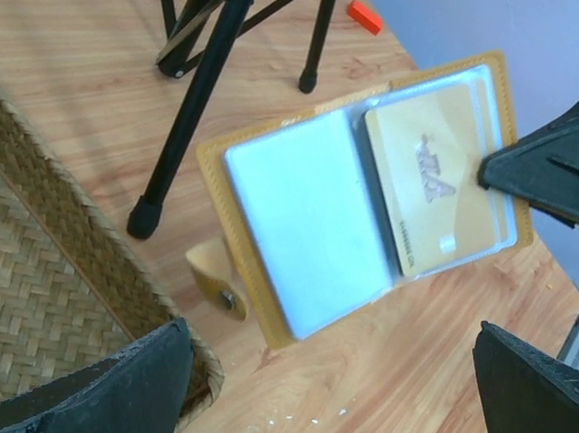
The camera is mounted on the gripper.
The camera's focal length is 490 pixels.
- Which is smaller in real life, the card holder at <358, 211> or the tan-gold credit card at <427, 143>?
= tan-gold credit card
- To get the tan-gold credit card to the horizontal middle of the wrist-camera image, which way does it need to be moved sideways?
= left
- Starting from the card holder at <358, 211>, which way in the image do you go to reach the tan-gold credit card: up or down?
= up
